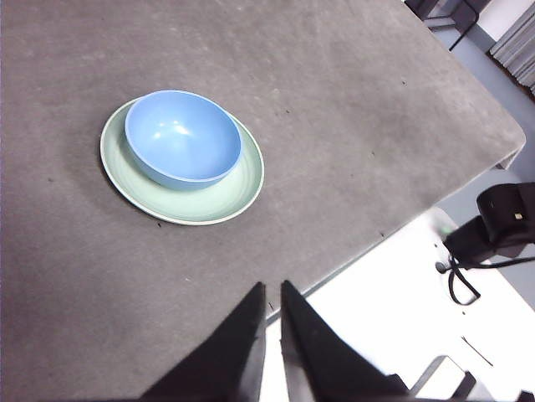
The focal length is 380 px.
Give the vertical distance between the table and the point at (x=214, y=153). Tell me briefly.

It's 17 mm up.

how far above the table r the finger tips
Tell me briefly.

I'd estimate 289 mm.

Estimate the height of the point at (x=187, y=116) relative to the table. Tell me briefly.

Its height is 26 mm.

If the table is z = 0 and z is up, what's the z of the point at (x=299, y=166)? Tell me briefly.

It's 0 mm up.

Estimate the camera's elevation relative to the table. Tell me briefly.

It's 399 mm up.

